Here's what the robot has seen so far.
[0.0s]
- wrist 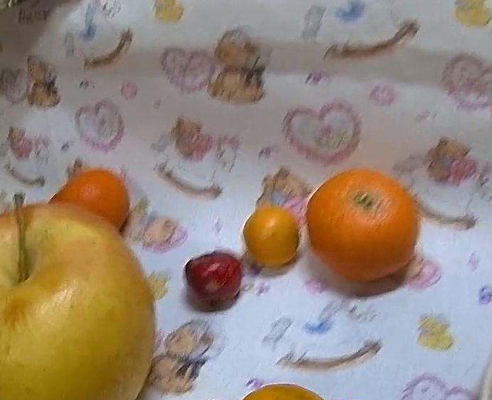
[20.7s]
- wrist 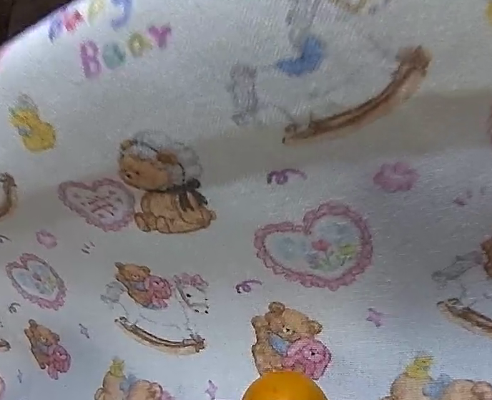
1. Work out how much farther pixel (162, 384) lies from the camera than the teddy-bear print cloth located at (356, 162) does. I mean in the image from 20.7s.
2.5 in
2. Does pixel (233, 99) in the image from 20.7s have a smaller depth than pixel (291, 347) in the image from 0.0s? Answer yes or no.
yes
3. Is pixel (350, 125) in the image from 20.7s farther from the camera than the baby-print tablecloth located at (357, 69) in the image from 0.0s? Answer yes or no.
no
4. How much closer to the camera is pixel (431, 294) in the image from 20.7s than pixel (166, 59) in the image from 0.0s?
3.3 in
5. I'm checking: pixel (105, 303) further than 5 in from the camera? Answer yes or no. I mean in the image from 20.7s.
yes
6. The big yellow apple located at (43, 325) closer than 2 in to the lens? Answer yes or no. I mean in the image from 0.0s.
no
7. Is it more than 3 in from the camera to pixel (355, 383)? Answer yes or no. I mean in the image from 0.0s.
yes
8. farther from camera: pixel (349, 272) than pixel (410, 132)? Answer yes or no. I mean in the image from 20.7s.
yes
